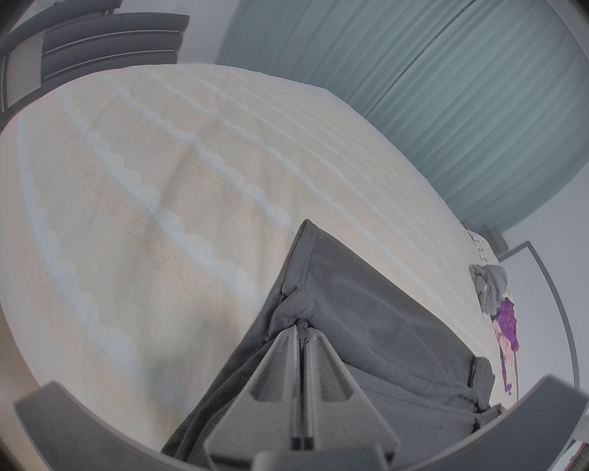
> how far past pixel (x=242, y=186) is pixel (x=278, y=171), depth-wise
3.9 centimeters
> Need to know the nearer one: pixel (x=356, y=87) or pixel (x=265, y=166).
Pixel (x=265, y=166)
> If I'm looking through this camera, how far away is pixel (x=195, y=382)?
7.0 centimeters
> How far is pixel (x=282, y=282) from me, looking through this camera?
13.0 centimeters
> what depth is pixel (x=358, y=248) at
20.0 centimeters
> how far pixel (x=195, y=382) from pixel (x=278, y=171)
20.2 centimeters
